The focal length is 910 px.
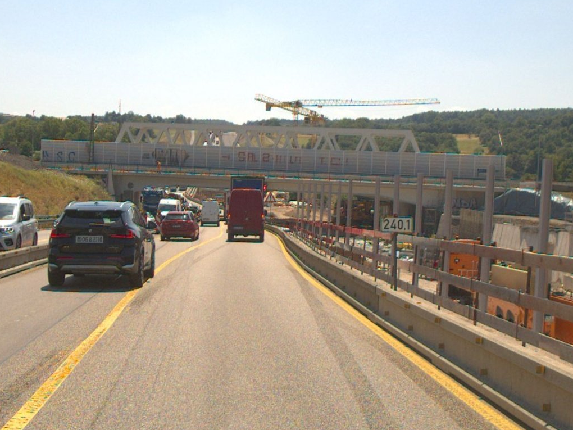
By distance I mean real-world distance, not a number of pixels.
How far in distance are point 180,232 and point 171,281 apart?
26.0 meters

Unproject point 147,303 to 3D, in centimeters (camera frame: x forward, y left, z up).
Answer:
(1459, 226, -136)

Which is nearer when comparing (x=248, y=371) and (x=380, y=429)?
(x=380, y=429)

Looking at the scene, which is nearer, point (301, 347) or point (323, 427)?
point (323, 427)

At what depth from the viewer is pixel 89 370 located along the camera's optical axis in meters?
8.46

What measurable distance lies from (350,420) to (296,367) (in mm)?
2228

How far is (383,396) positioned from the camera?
7678mm

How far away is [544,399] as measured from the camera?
6.91 metres

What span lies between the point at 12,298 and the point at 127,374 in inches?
282

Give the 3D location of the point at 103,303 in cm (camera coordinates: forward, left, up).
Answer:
(1437, 293, -135)

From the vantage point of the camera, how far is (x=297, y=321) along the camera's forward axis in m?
12.7

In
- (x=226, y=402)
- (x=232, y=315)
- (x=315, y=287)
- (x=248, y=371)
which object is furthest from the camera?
(x=315, y=287)

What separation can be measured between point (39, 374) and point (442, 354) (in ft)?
13.3

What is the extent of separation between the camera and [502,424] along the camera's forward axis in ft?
22.4

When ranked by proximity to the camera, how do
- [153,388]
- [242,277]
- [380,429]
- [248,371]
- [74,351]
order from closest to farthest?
[380,429] < [153,388] < [248,371] < [74,351] < [242,277]

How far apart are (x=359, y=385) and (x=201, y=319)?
481cm

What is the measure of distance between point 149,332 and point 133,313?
2028mm

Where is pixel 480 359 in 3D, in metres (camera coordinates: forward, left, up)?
(8.51, -1.78, -1.27)

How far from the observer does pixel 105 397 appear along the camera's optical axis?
23.9 feet

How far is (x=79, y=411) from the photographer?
21.8 feet

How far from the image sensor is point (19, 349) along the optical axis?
31.3ft

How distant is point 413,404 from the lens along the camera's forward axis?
737 centimetres

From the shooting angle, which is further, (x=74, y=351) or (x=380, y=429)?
(x=74, y=351)
